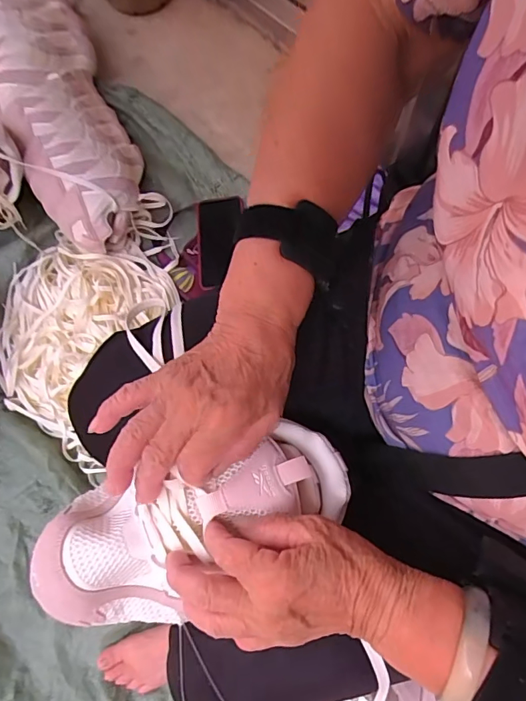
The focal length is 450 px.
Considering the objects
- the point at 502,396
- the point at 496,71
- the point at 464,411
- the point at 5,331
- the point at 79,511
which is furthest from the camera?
the point at 5,331

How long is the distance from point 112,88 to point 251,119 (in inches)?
10.63

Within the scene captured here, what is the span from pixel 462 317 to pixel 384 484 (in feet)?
0.56

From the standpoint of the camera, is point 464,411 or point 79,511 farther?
point 79,511

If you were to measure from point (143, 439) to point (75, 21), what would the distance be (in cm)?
99.2

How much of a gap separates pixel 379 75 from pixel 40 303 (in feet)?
2.27

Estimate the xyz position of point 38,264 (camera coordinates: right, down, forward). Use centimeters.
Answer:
(-38.9, -14.1, 85.1)

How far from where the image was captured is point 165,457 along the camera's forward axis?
0.27m

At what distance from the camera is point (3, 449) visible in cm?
74.1

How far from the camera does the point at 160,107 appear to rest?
3.197ft

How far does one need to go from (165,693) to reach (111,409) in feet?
1.91

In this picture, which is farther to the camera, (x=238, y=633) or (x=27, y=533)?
(x=27, y=533)

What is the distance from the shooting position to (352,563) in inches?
9.38

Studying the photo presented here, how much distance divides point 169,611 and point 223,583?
0.284 ft

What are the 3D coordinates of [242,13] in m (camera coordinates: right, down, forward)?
(-0.037, -0.695, 1.081)

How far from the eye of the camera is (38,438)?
2.414ft

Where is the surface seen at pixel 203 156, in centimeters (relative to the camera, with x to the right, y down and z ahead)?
(-10.6, -35.3, 92.4)

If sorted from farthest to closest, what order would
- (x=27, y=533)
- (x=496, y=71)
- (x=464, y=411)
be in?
(x=27, y=533), (x=464, y=411), (x=496, y=71)

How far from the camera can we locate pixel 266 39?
3.374 ft

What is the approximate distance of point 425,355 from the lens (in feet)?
0.96

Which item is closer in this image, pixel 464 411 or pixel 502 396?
pixel 502 396

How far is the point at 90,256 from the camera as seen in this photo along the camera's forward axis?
2.677 ft

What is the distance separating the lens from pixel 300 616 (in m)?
0.23
